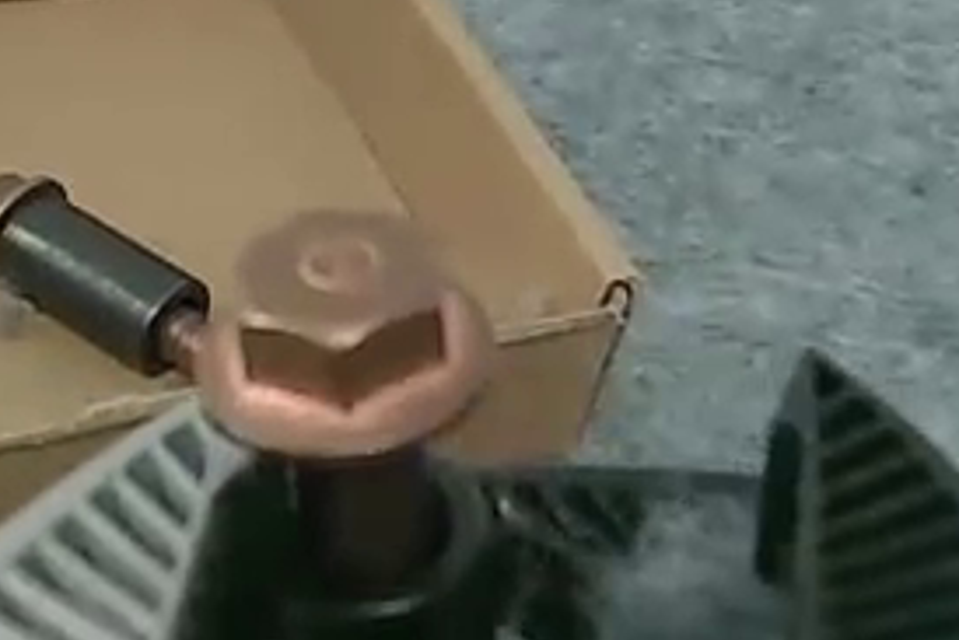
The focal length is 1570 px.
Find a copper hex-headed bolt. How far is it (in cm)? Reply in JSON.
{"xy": [351, 344], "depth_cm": 11.1}
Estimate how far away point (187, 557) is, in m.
0.103
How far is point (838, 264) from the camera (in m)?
0.347
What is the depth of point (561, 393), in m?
0.278
